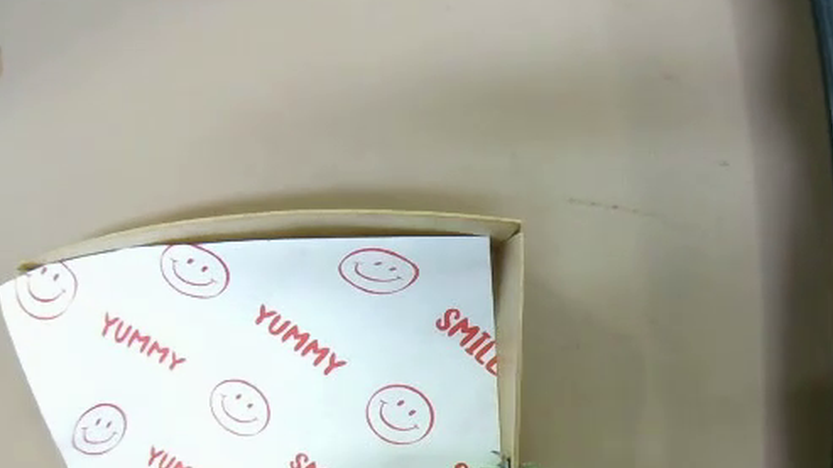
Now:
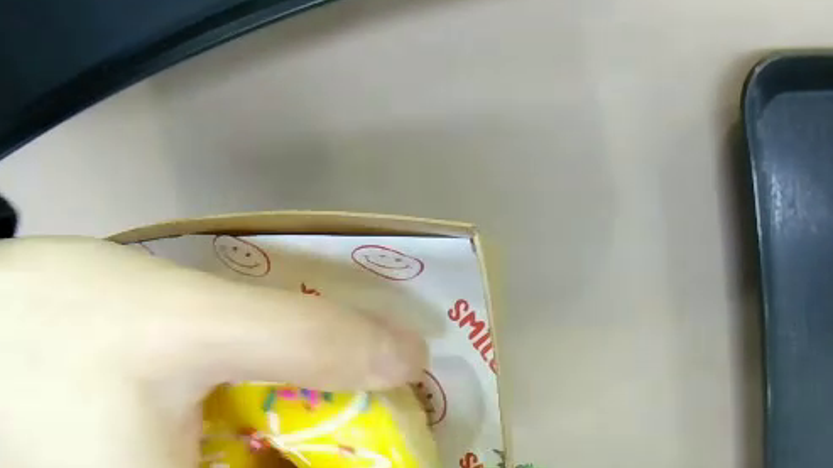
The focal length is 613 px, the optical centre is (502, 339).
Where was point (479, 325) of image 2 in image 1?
moved
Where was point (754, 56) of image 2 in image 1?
out of view
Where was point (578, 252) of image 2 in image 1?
out of view
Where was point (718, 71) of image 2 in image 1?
out of view
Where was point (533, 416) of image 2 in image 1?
[271, 26]
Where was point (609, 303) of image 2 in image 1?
out of view
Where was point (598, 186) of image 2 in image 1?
out of view
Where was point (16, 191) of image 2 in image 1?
out of view
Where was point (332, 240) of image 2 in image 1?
moved
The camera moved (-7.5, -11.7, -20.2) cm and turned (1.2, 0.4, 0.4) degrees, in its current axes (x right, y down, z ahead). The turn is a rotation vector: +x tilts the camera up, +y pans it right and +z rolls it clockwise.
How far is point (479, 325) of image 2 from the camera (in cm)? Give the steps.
Same point in image 1: it moved, so can't triangulate
Depth ≈ 14.4 cm
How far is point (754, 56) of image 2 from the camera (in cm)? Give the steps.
Same point in image 1: out of view, so can't triangulate
Depth ≈ 27.7 cm
